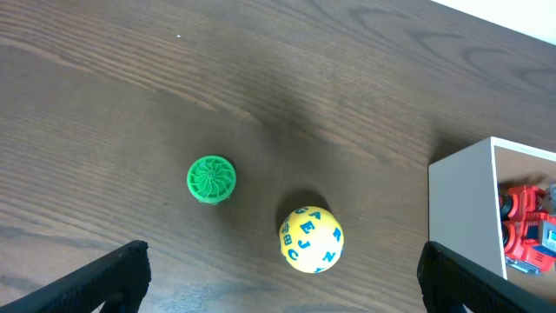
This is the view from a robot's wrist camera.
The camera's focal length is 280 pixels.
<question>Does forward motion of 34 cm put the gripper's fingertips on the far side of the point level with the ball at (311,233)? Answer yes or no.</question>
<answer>yes</answer>
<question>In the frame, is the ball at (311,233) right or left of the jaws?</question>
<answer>right</answer>
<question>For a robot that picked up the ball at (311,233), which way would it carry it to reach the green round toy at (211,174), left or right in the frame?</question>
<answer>left</answer>
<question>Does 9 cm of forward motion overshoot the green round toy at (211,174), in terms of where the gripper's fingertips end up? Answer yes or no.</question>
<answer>no</answer>
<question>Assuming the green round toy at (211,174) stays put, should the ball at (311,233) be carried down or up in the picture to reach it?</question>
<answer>up</answer>
